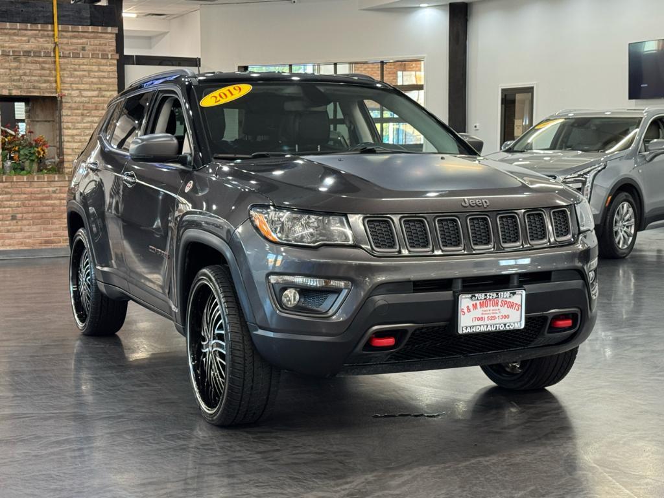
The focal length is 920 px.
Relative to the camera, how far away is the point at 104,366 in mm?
5500

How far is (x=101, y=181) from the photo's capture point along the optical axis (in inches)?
220

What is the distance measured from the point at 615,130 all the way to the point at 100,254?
705 cm

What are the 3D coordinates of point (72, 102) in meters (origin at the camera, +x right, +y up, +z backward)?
(-3.66, 2.07, -12.92)

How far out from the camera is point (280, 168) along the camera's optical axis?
4020 mm

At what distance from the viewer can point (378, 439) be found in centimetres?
397

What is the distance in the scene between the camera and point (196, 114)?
4.49 m

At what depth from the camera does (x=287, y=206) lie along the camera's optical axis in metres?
3.64

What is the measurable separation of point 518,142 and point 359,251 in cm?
829

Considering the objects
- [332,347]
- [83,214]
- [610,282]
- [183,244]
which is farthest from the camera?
[610,282]

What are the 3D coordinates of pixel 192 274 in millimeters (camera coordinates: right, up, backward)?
(-665, -122, -4355)

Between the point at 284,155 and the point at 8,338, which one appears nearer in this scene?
the point at 284,155

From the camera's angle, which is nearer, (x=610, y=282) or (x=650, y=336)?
(x=650, y=336)

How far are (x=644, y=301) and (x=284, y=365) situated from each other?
15.4 feet

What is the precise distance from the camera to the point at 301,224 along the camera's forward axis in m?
3.62

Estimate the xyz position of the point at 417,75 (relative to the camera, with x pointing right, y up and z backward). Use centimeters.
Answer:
(205, 418, -2205)

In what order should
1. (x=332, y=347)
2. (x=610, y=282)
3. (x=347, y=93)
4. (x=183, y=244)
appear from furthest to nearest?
(x=610, y=282), (x=347, y=93), (x=183, y=244), (x=332, y=347)

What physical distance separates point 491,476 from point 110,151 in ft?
10.6

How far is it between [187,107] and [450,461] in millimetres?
2139

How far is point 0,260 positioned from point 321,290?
926 centimetres

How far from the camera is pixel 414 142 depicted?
4965 mm

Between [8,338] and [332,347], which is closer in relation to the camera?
[332,347]

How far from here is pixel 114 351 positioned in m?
5.92
